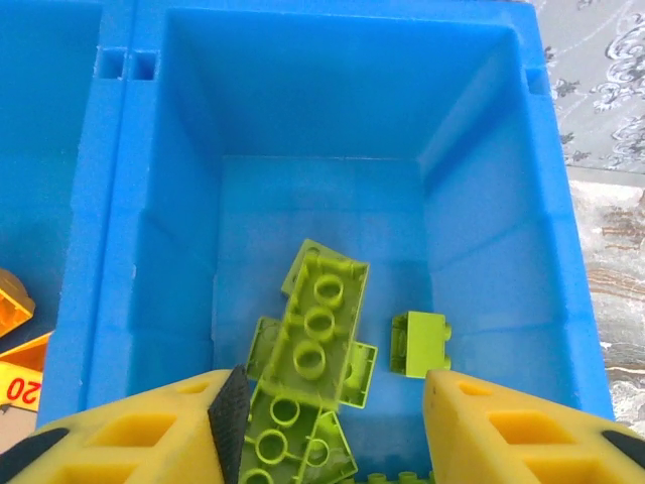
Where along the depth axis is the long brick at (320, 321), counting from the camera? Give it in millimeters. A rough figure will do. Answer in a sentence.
From where the picture was taken, the long brick at (320, 321) is about 177 millimetres away.
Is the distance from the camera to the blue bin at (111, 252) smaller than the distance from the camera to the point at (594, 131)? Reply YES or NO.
YES
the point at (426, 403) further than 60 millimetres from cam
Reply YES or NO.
YES
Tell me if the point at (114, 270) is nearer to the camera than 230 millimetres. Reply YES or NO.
YES
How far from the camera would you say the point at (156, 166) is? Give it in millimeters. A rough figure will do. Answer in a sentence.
The camera is separated from the point at (156, 166) by 130 millimetres.
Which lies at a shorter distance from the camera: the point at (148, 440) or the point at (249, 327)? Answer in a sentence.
Between the point at (148, 440) and the point at (249, 327), the one more in the foreground is the point at (148, 440).
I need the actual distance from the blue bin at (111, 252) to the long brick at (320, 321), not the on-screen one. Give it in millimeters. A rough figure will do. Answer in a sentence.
Measured point to point, the blue bin at (111, 252) and the long brick at (320, 321) are 92 millimetres apart.
